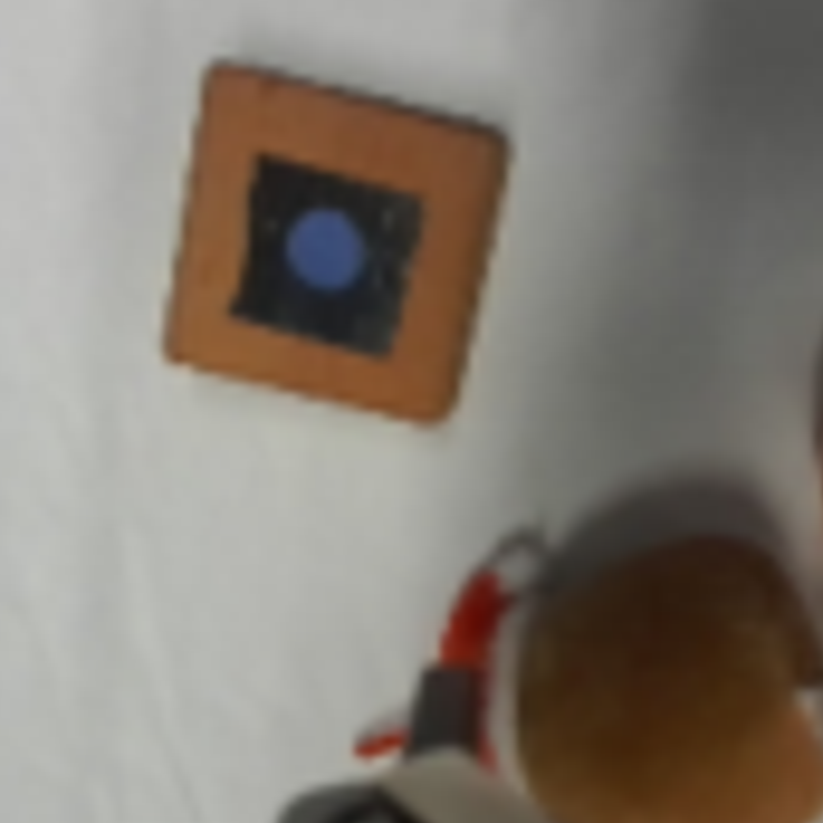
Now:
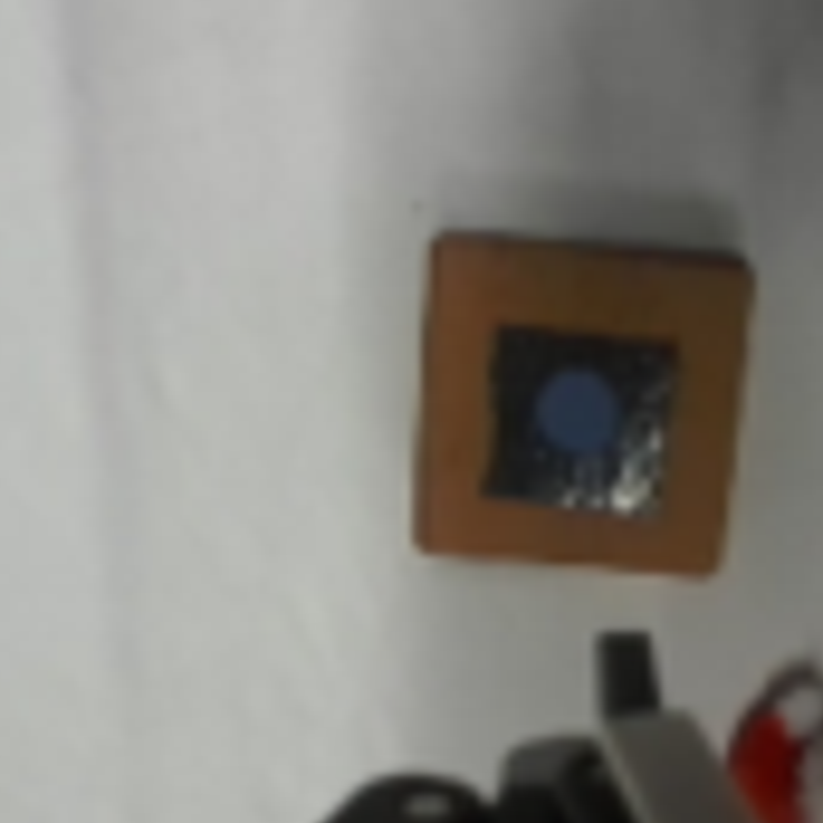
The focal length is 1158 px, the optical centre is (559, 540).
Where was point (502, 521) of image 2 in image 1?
[245, 342]
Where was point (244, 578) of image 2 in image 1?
[16, 374]
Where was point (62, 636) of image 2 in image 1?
out of view
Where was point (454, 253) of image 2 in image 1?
[226, 81]
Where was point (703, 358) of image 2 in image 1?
[446, 217]
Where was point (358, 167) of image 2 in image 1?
out of view
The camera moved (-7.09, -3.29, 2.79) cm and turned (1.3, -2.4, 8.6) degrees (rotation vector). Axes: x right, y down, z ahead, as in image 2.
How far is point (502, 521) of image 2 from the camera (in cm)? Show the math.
Match in image 1: (245, 342)
Lens distortion: small
Without the rotation = (245, 342) rotated by (-1.3, 2.4, -8.6) degrees = (274, 416)
Disparity in x = 274 - 502 = -228 px
Pixels from centre = 274 - 559 = -285 px
Depth = (focal length × move right - pixels from centre × move ahead) / disparity = (1158 × (-7.09) - (-285) × 2.79) / (-228) = (-8210.22 - (-795.15)) / (-228) = -7415.07 / (-228) = 32.5 cm
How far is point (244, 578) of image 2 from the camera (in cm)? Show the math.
Match in image 1: (16, 374)
Lens distortion: small
Without the rotation = (16, 374) rotated by (-1.3, 2.4, -8.6) degrees = (59, 481)
Disparity in x = 59 - 244 = -185 px
Pixels from centre = 59 - 559 = -500 px
Depth = (focal length × move right - pixels from centre × move ahead) / disparity = (1158 × (-7.09) - (-500) × 2.79) / (-185) = (-8210.22 - (-1395)) / (-185) = -6815.22 / (-185) = 36.8 cm
